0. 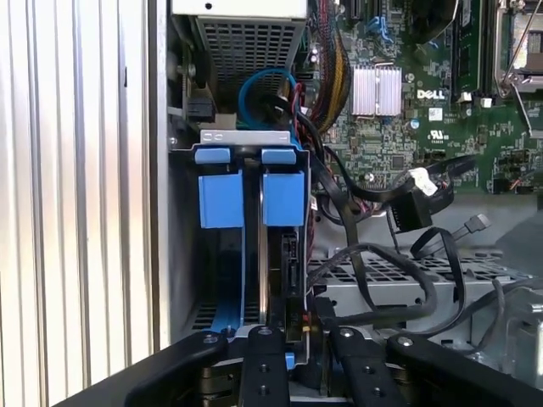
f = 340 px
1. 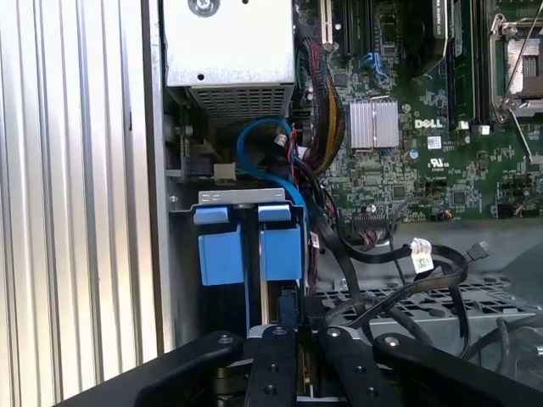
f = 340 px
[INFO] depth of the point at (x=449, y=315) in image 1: 0.24m.
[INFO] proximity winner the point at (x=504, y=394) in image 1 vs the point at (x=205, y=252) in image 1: The point at (x=504, y=394) in image 1.
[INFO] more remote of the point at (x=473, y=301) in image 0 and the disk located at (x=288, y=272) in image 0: The point at (x=473, y=301) in image 0.
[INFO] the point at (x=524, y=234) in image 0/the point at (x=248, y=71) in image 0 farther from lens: The point at (x=524, y=234) in image 0.
